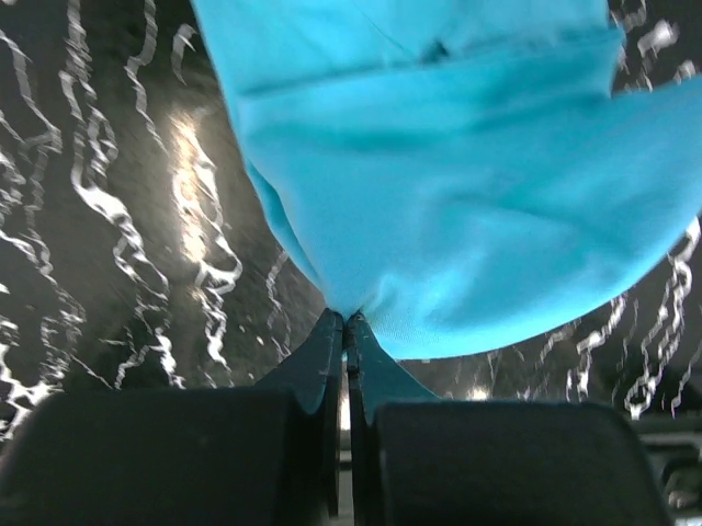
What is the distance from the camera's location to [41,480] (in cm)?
3.0

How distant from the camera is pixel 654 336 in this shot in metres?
0.34

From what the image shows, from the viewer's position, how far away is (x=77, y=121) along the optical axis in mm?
230

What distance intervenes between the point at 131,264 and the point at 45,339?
8.0cm

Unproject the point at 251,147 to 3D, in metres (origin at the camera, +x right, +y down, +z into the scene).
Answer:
(-0.054, -0.064, 0.226)

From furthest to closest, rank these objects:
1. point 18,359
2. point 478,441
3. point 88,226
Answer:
1. point 18,359
2. point 88,226
3. point 478,441

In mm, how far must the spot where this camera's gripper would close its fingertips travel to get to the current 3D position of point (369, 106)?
134

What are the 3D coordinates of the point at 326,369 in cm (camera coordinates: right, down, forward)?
(-0.6, 2.2, 9.0)

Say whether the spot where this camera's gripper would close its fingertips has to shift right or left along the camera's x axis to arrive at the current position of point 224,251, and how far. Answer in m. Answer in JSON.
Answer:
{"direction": "left", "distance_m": 0.078}

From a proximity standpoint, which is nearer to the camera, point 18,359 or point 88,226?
point 88,226

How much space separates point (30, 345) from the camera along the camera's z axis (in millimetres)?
275

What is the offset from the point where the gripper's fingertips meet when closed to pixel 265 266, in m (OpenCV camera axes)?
(-0.054, -0.019, 0.125)

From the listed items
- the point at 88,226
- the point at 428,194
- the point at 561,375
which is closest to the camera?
the point at 428,194

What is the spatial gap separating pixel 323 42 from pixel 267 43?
29mm

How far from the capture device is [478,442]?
0.04 meters

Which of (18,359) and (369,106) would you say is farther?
(18,359)

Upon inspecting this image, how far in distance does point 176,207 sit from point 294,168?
87 millimetres

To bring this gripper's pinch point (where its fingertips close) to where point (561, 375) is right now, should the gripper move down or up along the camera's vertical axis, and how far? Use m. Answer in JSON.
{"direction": "down", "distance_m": 0.068}

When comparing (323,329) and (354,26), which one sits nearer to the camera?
(323,329)

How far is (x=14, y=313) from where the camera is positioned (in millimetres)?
266

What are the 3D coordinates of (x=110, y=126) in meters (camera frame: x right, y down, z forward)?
(-0.133, -0.077, 0.233)

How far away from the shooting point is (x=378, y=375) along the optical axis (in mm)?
88

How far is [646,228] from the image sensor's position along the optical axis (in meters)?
0.18

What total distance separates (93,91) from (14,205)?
3.23 inches

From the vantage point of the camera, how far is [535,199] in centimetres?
20.1

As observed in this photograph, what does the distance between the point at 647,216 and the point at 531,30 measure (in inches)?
4.76

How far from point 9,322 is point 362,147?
24.7 cm
